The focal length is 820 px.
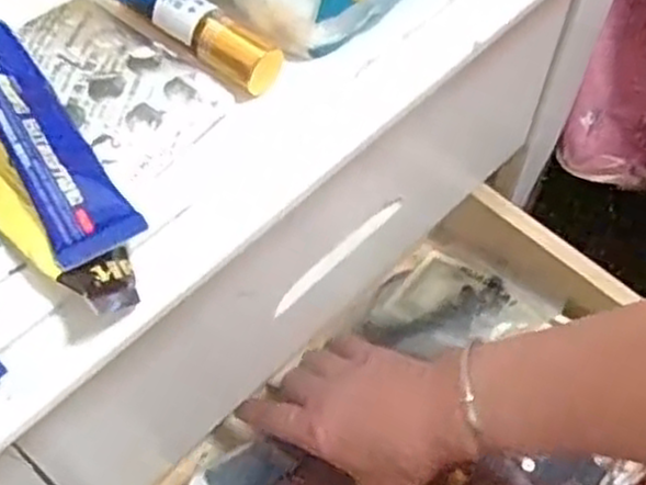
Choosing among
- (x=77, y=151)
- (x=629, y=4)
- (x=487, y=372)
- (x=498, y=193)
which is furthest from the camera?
(x=498, y=193)

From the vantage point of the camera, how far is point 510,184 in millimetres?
594

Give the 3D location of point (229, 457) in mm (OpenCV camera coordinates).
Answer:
(-60, 139, 525)

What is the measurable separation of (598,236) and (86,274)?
482mm

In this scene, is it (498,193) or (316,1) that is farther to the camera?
(498,193)

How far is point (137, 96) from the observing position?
0.943 ft

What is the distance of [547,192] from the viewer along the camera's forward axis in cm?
62.7

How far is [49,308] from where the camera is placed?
252 millimetres

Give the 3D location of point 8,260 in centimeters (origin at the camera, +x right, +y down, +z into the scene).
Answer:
(-10.0, 0.6, 25.7)

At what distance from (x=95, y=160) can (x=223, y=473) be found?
30.9 cm

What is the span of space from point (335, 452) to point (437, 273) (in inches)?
7.62

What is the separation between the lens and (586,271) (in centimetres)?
56.7

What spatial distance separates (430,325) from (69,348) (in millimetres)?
355

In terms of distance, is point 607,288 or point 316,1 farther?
point 607,288

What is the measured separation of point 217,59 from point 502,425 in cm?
22.4

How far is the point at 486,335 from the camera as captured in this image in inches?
22.19

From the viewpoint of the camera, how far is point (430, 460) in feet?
1.424

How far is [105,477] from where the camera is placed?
20.76 inches

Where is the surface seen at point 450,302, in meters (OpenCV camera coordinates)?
(0.089, 0.042, 0.580)

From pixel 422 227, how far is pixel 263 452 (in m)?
0.192

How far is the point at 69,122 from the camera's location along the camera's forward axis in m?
0.280

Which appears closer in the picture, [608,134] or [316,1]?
[316,1]

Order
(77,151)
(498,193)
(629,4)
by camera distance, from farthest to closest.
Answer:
1. (498,193)
2. (629,4)
3. (77,151)
